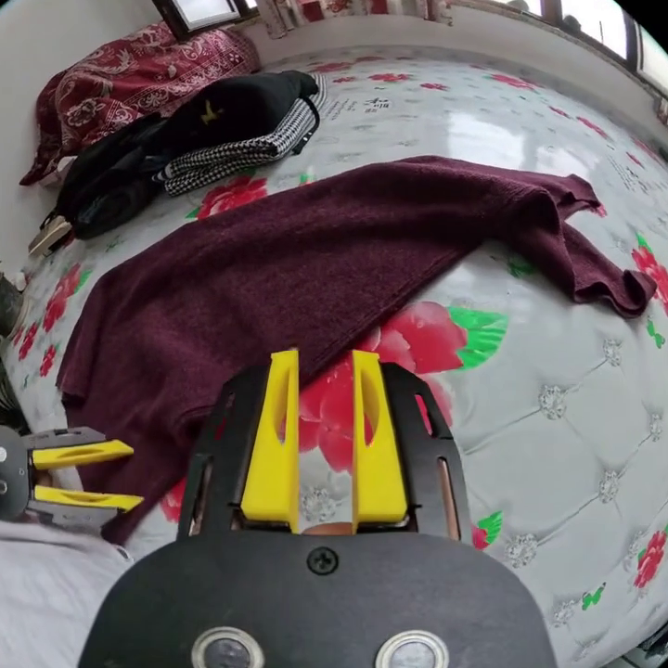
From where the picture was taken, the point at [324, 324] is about 26.4 centimetres away.
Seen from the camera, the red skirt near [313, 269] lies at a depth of 29.7 centimetres.
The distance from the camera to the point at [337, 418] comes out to 22.8 centimetres.
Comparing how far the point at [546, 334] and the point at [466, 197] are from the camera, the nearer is the point at [546, 334].
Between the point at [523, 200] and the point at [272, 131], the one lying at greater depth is the point at [272, 131].
